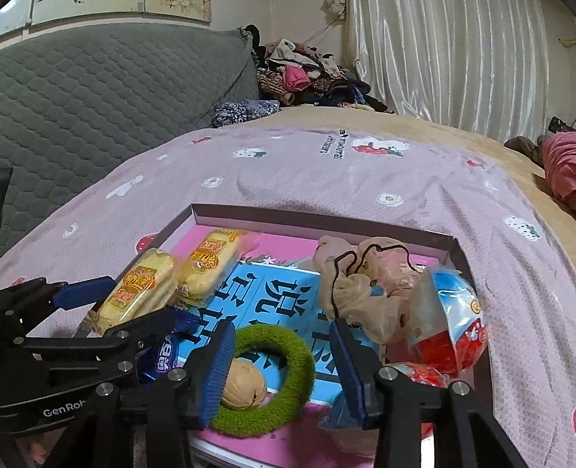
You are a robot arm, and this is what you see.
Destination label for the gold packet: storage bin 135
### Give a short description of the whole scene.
An open box with a pink and blue inside sits on a pale printed sheet, holding a mix of small items such as shiny gold packets, a green ring-like piece and beige fabric. Black gripper parts reach in from the bottom and left. Behind are a grey padded backrest, a pile of clothes and a light curtain.

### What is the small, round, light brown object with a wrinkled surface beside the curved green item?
It looks like a walnut.

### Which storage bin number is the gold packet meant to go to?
The gold packet should go to storage bin 135.

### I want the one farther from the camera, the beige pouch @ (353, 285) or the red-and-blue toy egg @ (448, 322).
beige pouch

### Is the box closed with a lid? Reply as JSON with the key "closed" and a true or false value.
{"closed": false}

